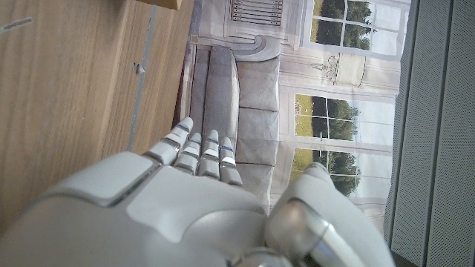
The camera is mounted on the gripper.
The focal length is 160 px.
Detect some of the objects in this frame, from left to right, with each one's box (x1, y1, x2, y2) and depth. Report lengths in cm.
- printed living room backdrop: [191, 0, 411, 233], 63.5 cm
- gray perforated panel: [391, 0, 451, 266], 112.1 cm

